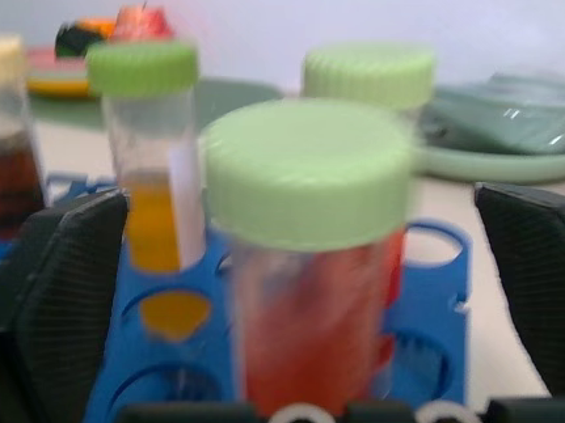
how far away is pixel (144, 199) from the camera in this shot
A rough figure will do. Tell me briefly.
It's about 163 mm away.
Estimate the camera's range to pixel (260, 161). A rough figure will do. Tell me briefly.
Pixel (260, 161) sits about 74 mm away.
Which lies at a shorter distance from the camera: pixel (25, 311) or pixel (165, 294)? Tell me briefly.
Pixel (25, 311).
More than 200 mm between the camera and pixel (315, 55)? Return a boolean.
false
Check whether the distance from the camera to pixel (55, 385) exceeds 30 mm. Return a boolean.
true
